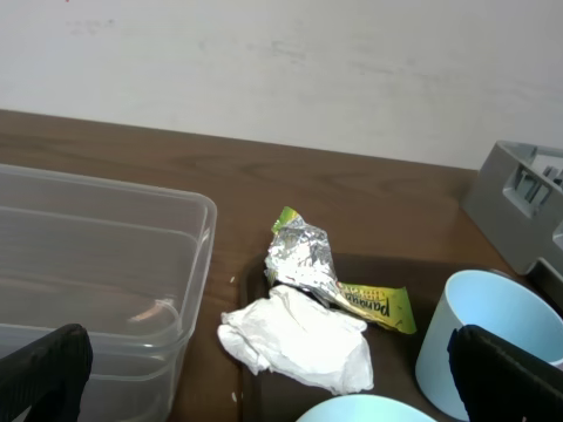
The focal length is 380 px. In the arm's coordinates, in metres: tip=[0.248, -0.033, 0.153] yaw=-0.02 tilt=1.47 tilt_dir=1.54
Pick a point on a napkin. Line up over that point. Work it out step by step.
Napkin: at (300, 340)
Spot straight below the gripper: below the image
Error right in the image ≈ 0.047 m
Error up in the image ≈ 0.121 m
Image right, in the arm's axes = (cos(yaw), sin(yaw)) = (cos(-0.02), sin(-0.02)) = (1.000, -0.020)
Image up, in the arm's axes = (-sin(yaw), cos(yaw)) = (0.020, 1.000)
Move = error right × image right + error up × image up = 0.047 × (1.000, -0.020) + 0.121 × (0.020, 1.000) = (0.049, 0.120) m
Target = tip + move = (0.248, -0.033) + (0.049, 0.120) = (0.297, 0.087) m
Distance to move = √(0.049² + 0.120²) = 0.130 m
Lined up before moving (within 0.02 m)? 0.130 ≥ 0.02, so no
